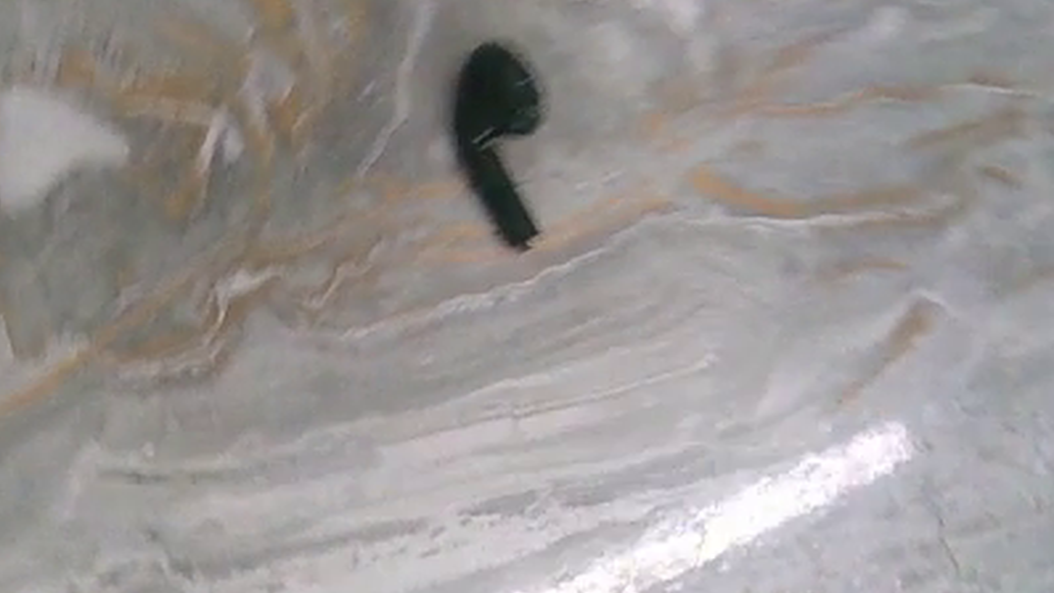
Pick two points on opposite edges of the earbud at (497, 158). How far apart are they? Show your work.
Physical span ≈ 2.9 cm
Endpoints: (497, 46), (497, 231)
Span in pixels = 231 - 46 = 185 px
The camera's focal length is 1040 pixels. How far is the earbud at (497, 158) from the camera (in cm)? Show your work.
Distance from the camera = focal length × physical span / span in pixels = 1040 × 2.9 / 185 = 16.3 cm
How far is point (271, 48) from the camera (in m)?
0.164
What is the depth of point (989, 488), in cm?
19.5
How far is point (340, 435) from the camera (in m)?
0.180
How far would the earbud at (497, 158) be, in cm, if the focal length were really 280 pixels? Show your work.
Distance from the camera = focal length × physical span / span in pixels = 280 × 2.9 / 185 = 4.4 cm
